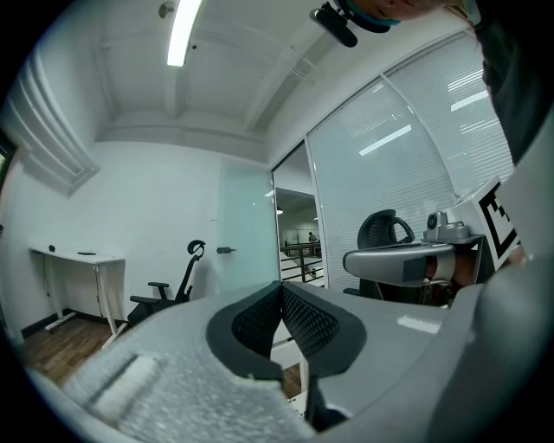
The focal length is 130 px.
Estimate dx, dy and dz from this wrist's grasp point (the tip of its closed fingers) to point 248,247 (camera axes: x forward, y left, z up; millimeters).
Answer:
(1675, 433, -356)

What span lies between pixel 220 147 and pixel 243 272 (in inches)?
78.95

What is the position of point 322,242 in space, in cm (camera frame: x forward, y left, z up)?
(123.5, -43.7, -24.4)

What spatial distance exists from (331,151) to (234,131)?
193.4cm

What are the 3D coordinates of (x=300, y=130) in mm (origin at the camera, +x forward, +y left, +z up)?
(1603, -317, 1231)

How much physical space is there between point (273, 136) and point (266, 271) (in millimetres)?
2347

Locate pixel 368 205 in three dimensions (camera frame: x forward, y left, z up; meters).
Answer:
(0.885, -0.695, 0.097)

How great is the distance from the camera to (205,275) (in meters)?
1.424

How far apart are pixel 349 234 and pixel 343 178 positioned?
0.496m

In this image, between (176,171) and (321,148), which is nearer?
(321,148)

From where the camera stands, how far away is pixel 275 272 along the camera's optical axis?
1900 millimetres

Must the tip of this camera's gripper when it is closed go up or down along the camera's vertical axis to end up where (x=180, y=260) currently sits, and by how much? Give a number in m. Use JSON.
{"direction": "down", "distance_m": 0.454}

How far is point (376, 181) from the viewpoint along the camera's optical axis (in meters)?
0.833

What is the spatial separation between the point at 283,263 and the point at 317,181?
1.589 m

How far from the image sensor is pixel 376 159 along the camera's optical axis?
2.705 ft

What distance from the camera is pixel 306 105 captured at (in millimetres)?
1508

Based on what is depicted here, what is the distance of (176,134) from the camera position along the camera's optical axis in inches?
60.58

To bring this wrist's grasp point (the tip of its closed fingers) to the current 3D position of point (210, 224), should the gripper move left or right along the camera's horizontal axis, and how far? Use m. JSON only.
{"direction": "left", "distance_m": 0.890}

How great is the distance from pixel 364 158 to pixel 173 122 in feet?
9.155

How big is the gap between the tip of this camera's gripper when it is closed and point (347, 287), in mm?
1163

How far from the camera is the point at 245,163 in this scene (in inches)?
80.93

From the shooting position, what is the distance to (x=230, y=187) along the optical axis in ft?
6.018

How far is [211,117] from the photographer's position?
6.323ft

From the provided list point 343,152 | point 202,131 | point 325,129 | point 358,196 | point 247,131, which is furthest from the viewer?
point 247,131

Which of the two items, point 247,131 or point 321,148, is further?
point 247,131

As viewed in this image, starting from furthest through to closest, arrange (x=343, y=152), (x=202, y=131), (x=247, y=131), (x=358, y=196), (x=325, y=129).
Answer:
1. (x=247, y=131)
2. (x=202, y=131)
3. (x=325, y=129)
4. (x=343, y=152)
5. (x=358, y=196)

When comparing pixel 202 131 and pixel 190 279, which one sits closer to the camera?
pixel 190 279
